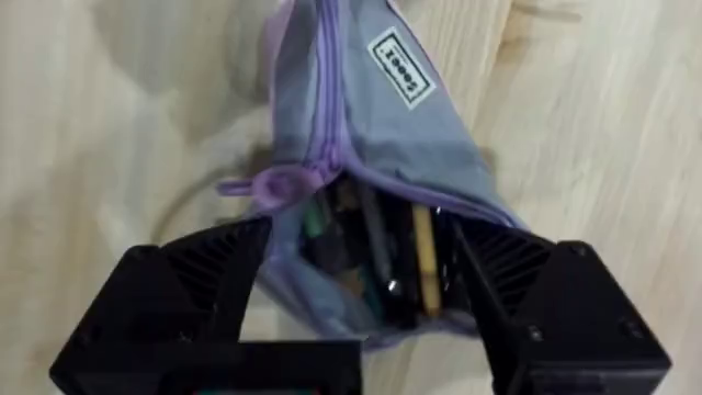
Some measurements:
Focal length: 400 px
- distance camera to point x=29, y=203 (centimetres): 25.5
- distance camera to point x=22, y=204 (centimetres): 25.5
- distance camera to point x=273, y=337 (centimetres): 27.1
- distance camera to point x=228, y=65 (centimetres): 24.5
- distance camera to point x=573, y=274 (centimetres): 15.3
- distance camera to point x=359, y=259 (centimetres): 22.2
